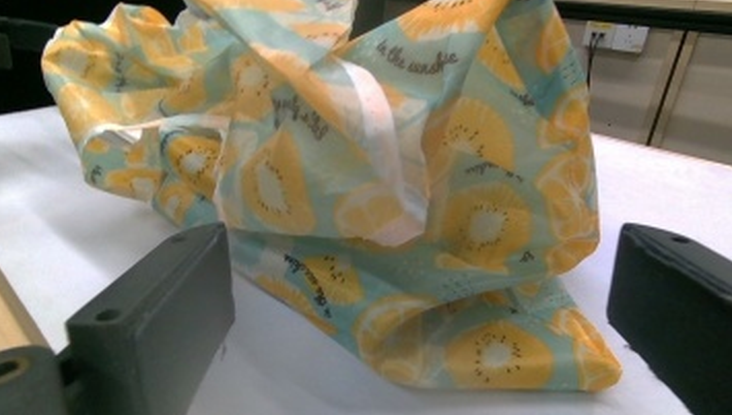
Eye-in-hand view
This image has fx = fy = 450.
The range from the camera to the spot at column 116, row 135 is 269 millimeters.
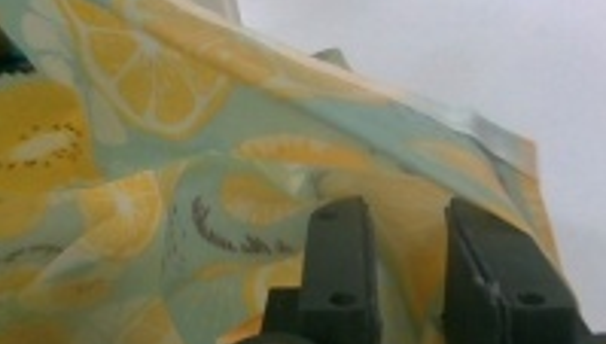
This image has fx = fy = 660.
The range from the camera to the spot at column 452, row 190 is 122 millimeters.
